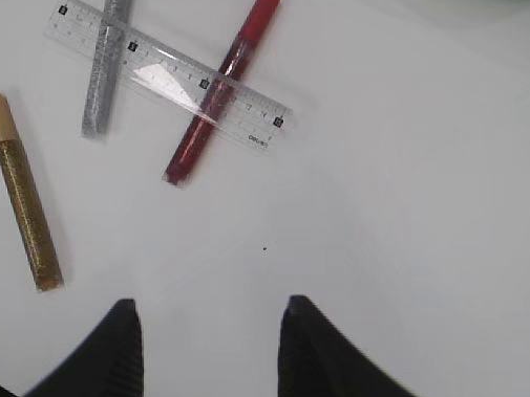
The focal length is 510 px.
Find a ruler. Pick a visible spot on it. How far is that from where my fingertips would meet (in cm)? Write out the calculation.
Where the fingertips would meet: at (207, 312), depth ≈ 12.1 cm
Ruler: at (253, 119), depth ≈ 30.4 cm
Ahead = object depth - fingertip depth = 30.4 - 12.1 = 18.3 cm
Right of the fingertips ≈ 2.5 cm
Down from the fingertips ≈ -7.6 cm
Total distance = √(ahead² + right² + down²) = √(18.3² + 2.5² + (-7.6)²) = 20.0 cm
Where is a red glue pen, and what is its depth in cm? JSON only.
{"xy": [199, 132], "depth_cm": 30.9}
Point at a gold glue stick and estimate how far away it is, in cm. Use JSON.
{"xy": [13, 158], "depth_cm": 32.6}
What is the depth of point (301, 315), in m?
0.11
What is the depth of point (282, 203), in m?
0.31
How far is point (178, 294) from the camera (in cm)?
32.1
